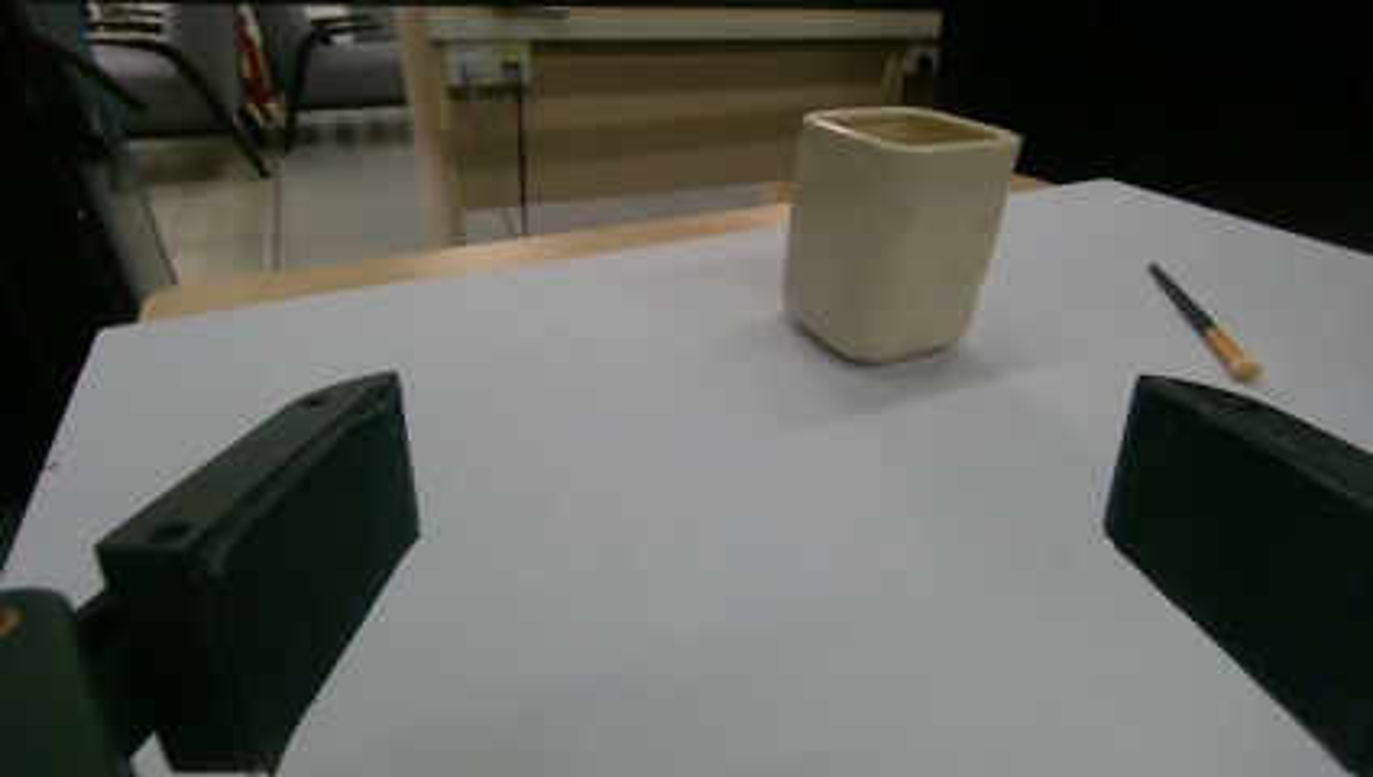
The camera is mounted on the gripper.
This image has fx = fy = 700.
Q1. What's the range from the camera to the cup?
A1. Somewhere near 30.6 cm.

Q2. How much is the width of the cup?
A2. Roughly 9.5 cm.

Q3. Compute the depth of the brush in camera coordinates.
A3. Approximately 39.6 cm.

